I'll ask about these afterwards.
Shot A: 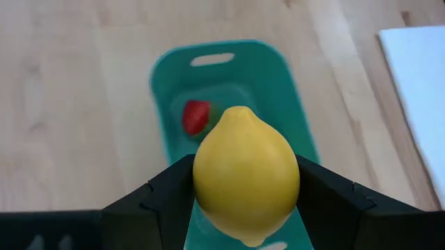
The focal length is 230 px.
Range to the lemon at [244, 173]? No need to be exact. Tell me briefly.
The camera is 8cm from the lemon at [244, 173].
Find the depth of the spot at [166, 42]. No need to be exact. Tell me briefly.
Maybe 22cm.
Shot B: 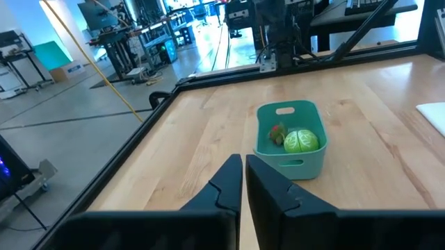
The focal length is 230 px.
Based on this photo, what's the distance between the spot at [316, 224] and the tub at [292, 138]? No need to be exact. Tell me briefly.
Around 32cm.
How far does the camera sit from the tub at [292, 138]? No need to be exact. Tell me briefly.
Approximately 35cm.
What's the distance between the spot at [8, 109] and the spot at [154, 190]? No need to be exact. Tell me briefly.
My estimate is 615cm.
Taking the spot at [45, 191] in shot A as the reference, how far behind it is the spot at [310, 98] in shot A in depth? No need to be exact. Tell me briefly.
Around 7cm, I think.
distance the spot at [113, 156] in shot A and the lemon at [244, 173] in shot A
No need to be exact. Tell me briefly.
approx 14cm
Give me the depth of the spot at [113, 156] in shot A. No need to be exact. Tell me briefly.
Depth: 19cm.
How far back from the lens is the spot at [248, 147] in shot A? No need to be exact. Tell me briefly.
It's about 9cm away.
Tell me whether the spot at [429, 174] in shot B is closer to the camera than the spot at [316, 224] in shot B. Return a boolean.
false
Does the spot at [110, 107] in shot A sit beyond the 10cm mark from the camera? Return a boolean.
true
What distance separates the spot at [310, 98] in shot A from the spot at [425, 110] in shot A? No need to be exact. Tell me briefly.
Estimated: 15cm.
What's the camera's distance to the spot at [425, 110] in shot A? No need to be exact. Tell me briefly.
27cm from the camera.
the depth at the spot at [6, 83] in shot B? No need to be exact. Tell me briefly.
I'd estimate 502cm.
